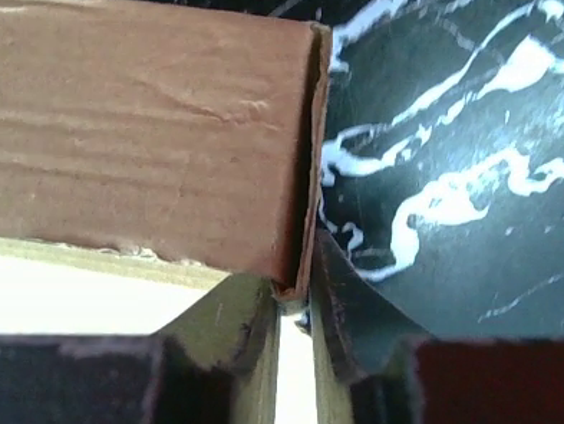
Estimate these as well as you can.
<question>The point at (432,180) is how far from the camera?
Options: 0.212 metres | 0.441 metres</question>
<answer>0.212 metres</answer>
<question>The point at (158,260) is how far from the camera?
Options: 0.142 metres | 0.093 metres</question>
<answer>0.093 metres</answer>
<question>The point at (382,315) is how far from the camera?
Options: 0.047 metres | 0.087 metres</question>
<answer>0.087 metres</answer>
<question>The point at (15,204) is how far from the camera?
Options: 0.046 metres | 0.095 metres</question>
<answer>0.095 metres</answer>
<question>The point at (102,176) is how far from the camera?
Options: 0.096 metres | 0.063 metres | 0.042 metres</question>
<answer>0.096 metres</answer>
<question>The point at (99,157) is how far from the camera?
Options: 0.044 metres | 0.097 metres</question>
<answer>0.097 metres</answer>
